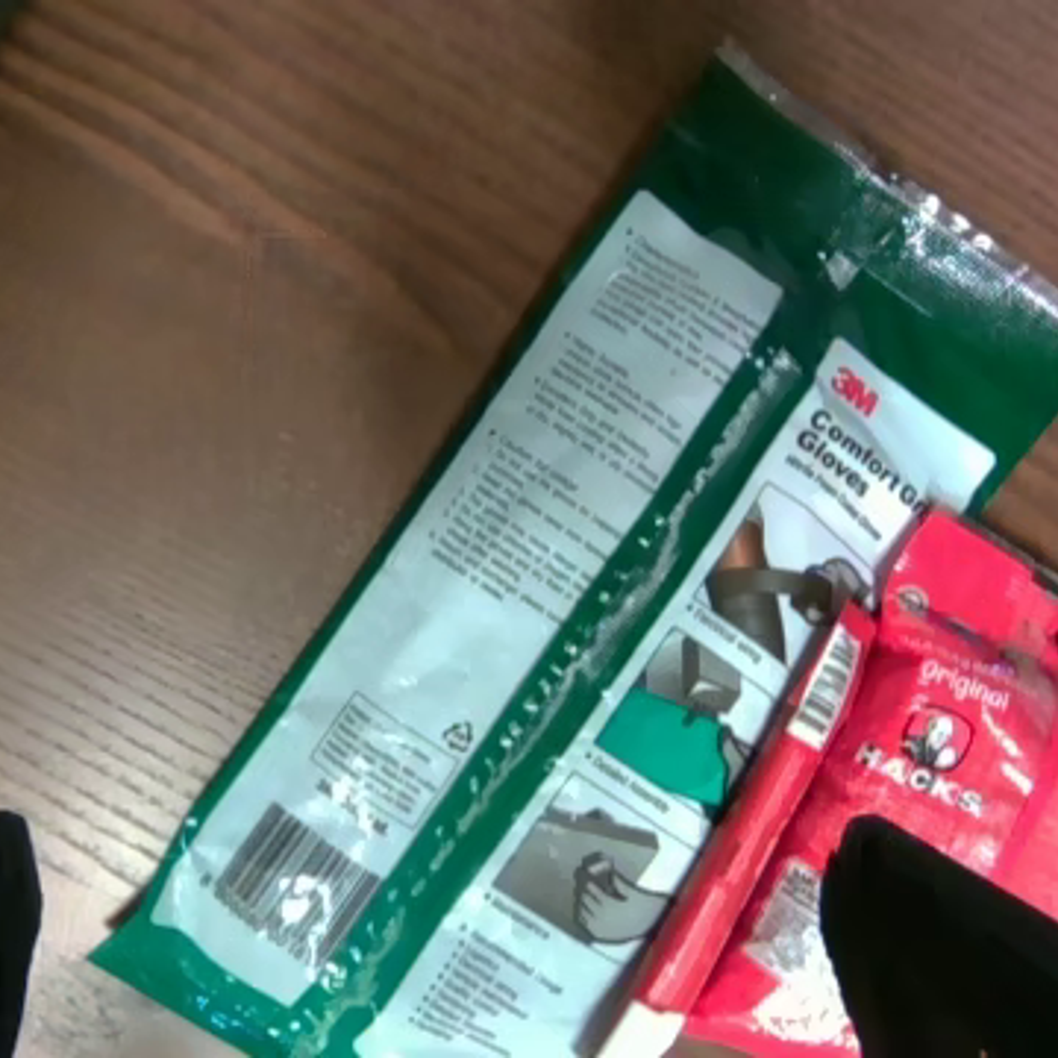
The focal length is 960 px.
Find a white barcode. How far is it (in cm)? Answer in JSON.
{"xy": [295, 891], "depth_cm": 25.8}
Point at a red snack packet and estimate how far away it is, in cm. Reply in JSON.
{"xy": [1021, 739], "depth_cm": 24.8}
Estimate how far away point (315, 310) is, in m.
0.27
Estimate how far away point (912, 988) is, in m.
0.08
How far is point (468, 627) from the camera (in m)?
0.26
